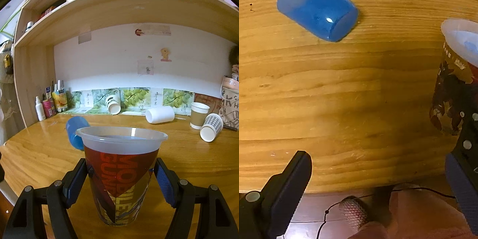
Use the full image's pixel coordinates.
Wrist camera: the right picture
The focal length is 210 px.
How far from the camera would you say the worktop near (x=258, y=83) is in meters? A rough figure will do.
0.24
What is the depth value of point (x=312, y=48) in meters? A rough figure will do.
0.27
Is point (x=333, y=156) or point (x=357, y=66) the nearer one?
point (x=333, y=156)
Which is further off, point (x=353, y=68) or point (x=245, y=189)?
point (x=353, y=68)
Is the camera more than 0.56 meters away from point (x=273, y=109)?
No.
Tell me the distance between the camera and point (x=377, y=62). [meters] A rough figure will do.
0.27
What is the distance between point (x=357, y=66) and the worktop near (x=258, y=83), measured point to point in meters? A rough figure will do.
0.13
